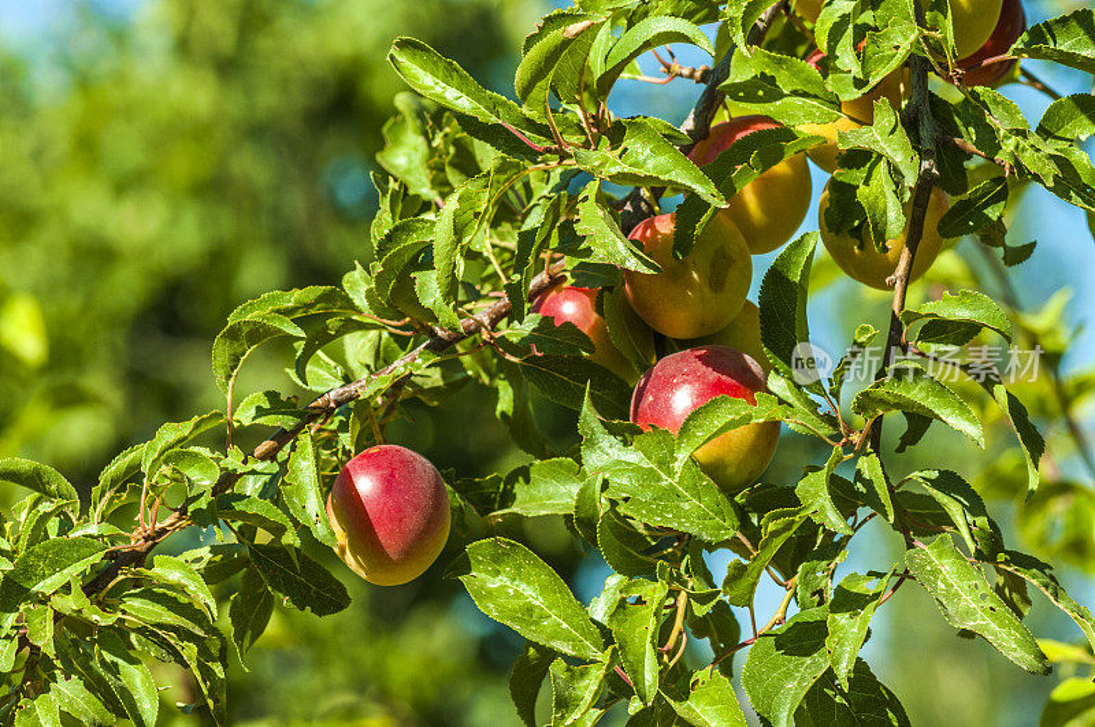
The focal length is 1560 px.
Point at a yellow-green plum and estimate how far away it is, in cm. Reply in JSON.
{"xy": [698, 389], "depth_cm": 47.0}
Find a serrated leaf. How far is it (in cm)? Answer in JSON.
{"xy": [656, 481], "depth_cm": 43.7}
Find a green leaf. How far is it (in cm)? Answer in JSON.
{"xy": [457, 88], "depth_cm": 44.9}
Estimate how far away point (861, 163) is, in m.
0.450
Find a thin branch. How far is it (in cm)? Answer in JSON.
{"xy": [318, 412], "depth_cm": 49.1}
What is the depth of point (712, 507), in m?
0.435
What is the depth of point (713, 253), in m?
0.490
